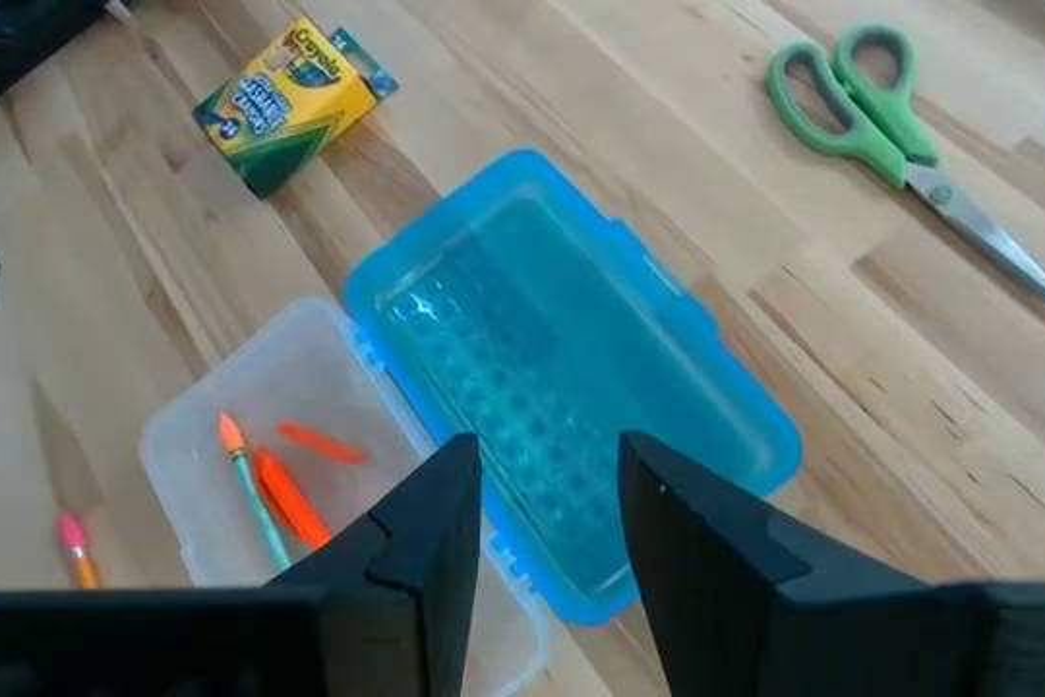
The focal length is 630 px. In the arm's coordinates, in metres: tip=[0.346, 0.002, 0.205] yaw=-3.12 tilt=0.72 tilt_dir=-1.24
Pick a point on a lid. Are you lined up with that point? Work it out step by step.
Lid: at (544, 339)
Where the gripper would land if lowered vertically: (632, 523)
Gap right in the image ≈ -0.041 m
Gap up in the image ≈ 0.096 m
Image right, in the arm's axes = (cos(yaw), sin(yaw)) = (cos(-3.12), sin(-3.12)) = (-1.000, -0.022)
Image up, in the arm's axes = (-sin(yaw), cos(yaw)) = (0.022, -1.000)
Move = gap right × image right + gap up × image up = -0.041 × (-1.000, -0.022) + 0.096 × (0.022, -1.000) = (0.043, -0.095) m
Target = tip + move = (0.346, 0.002) + (0.043, -0.095) = (0.389, -0.093) m
Distance to move = √(0.043² + (-0.095)²) = 0.104 m
Lined up (within 0.02 m)? 0.104 ≥ 0.02, so no
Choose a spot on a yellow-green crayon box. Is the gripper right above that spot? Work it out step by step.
Yellow-green crayon box: at (306, 88)
Where the gripper would land if lowered vertically: (632, 523)
Gap right in the image ≈ -0.184 m
Gap up in the image ≈ 0.265 m
Image right, in the arm's axes = (cos(yaw), sin(yaw)) = (cos(-3.12), sin(-3.12)) = (-1.000, -0.022)
Image up, in the arm's axes = (-sin(yaw), cos(yaw)) = (0.022, -1.000)
Move = gap right × image right + gap up × image up = -0.184 × (-1.000, -0.022) + 0.265 × (0.022, -1.000) = (0.190, -0.261) m
Target = tip + move = (0.346, 0.002) + (0.190, -0.261) = (0.536, -0.259) m
Distance to move = √(0.190² + (-0.261)²) = 0.323 m
Lined up (within 0.02 m)? 0.323 ≥ 0.02, so no
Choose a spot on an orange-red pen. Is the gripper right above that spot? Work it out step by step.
Orange-red pen: at (289, 504)
Where the gripper would land if lowered vertically: (632, 523)
Gap right in the image ≈ -0.181 m
Gap up in the image ≈ 0.010 m
Image right, in the arm's axes = (cos(yaw), sin(yaw)) = (cos(-3.12), sin(-3.12)) = (-1.000, -0.022)
Image up, in the arm's axes = (-sin(yaw), cos(yaw)) = (0.022, -1.000)
Move = gap right × image right + gap up × image up = -0.181 × (-1.000, -0.022) + 0.010 × (0.022, -1.000) = (0.181, -0.006) m
Target = tip + move = (0.346, 0.002) + (0.181, -0.006) = (0.527, -0.004) m
Distance to move = √(0.181² + (-0.006)²) = 0.181 m
Lined up (within 0.02 m)? 0.181 ≥ 0.02, so no
